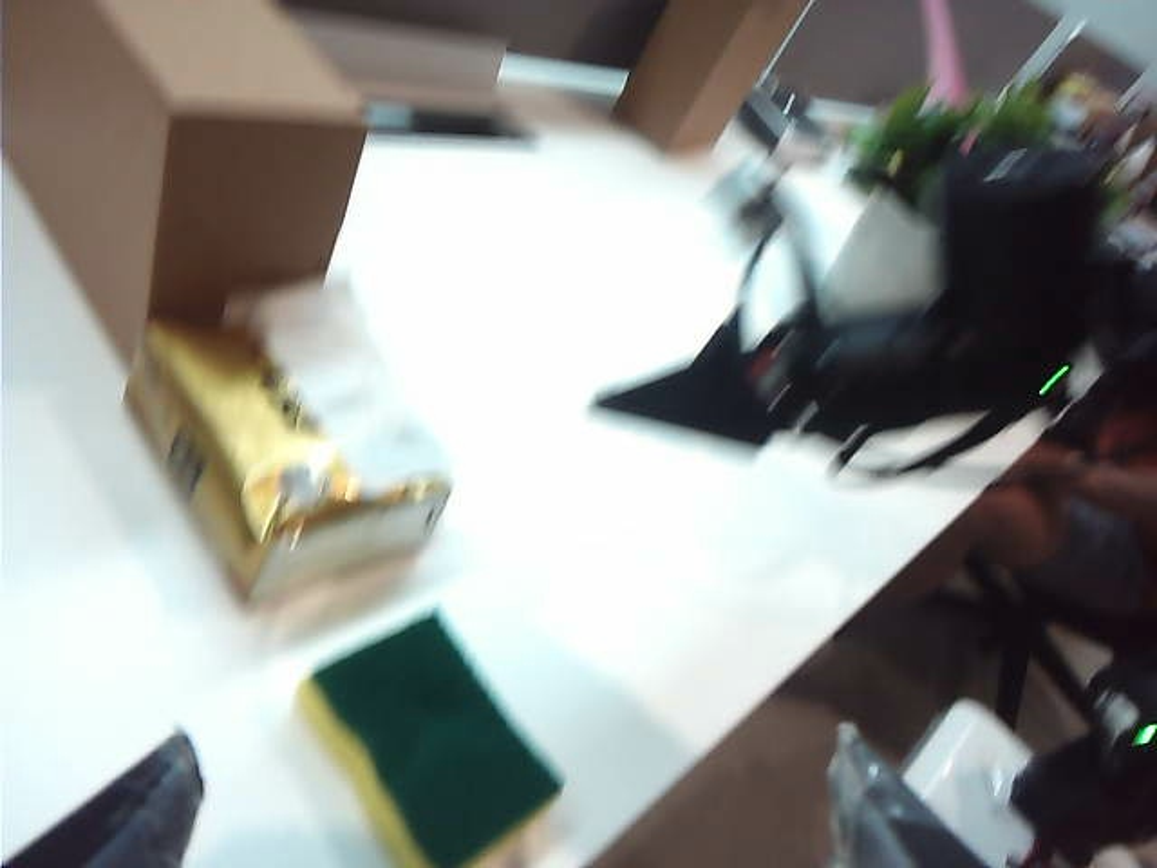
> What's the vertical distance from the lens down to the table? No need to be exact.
about 349 mm
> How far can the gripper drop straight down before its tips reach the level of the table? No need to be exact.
about 263 mm
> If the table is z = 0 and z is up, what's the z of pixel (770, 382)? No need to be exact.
about 198 mm
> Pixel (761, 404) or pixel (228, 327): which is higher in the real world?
pixel (761, 404)
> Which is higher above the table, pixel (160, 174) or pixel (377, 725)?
pixel (160, 174)
